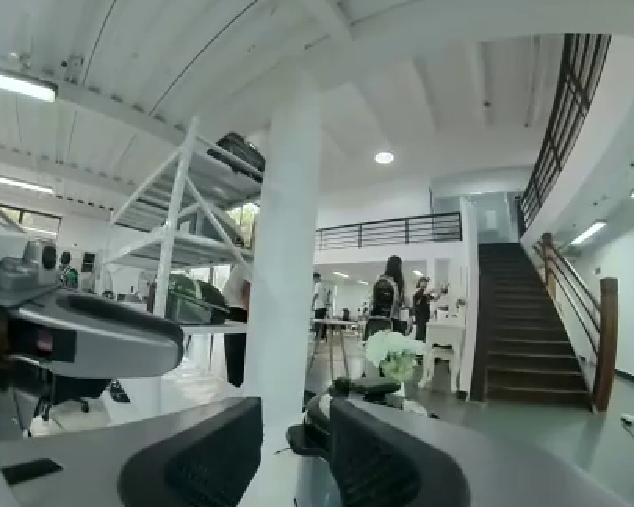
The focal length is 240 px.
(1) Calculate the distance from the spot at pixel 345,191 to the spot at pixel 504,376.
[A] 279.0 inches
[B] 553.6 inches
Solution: [A]
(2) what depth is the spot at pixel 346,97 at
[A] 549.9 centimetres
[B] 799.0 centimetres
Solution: [A]
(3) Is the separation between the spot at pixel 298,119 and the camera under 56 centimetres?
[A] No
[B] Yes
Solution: [A]
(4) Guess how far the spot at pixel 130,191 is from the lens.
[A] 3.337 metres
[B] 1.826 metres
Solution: [A]
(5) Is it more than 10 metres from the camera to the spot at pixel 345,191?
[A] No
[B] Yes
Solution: [A]
